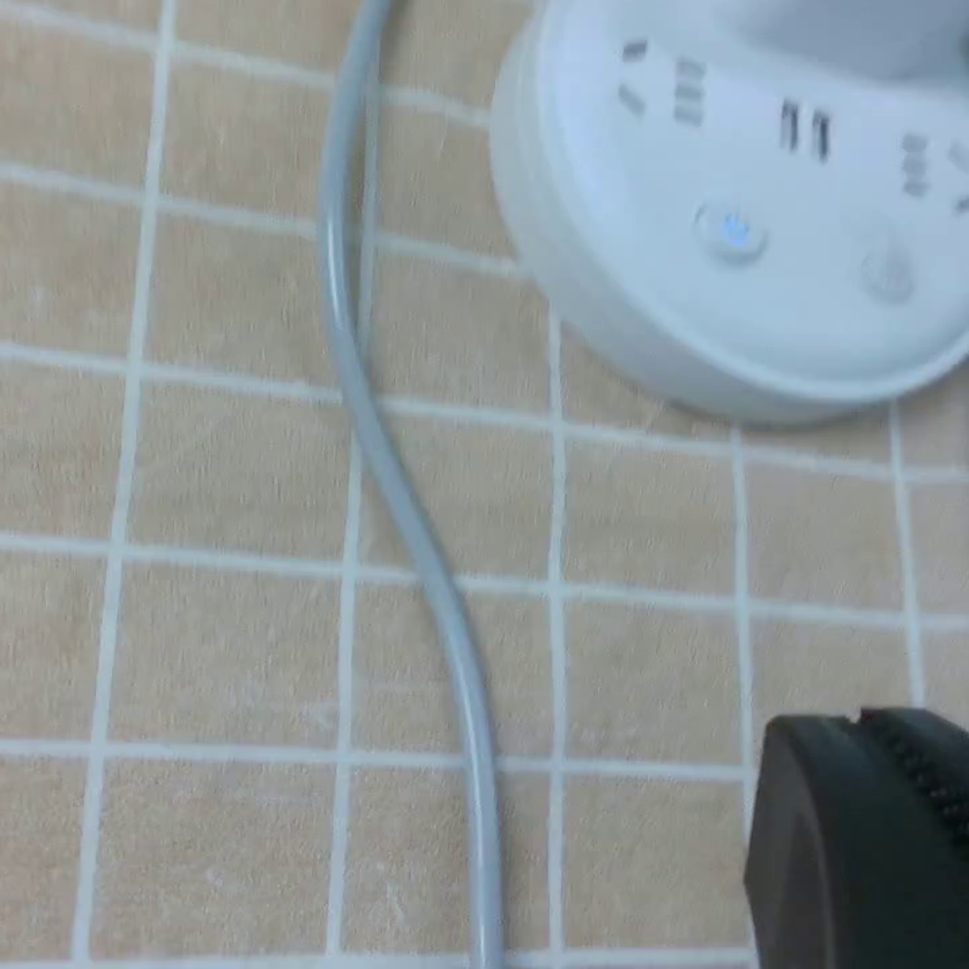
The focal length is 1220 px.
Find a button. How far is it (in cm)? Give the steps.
Pixel: (730, 235)
Edges: (699, 209), (757, 256)
Apparent span = sqrt((757 - 699)^2 + (256 - 209)^2) = 75 px
True span ≈ 1.8 cm
Depth = focal length * true span / apparent span = 1220 * 1.8 / 75 = 29.3 cm
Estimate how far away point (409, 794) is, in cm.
26.1
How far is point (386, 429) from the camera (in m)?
0.280
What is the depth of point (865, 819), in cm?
9.6
